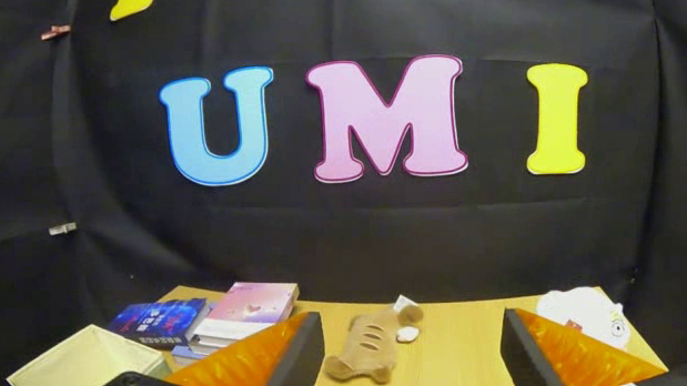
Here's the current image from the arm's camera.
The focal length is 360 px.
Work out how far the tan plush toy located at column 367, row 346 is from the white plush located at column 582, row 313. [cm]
about 37 cm
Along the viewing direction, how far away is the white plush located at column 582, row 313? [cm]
about 47 cm
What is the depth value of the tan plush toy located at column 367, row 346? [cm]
about 59 cm
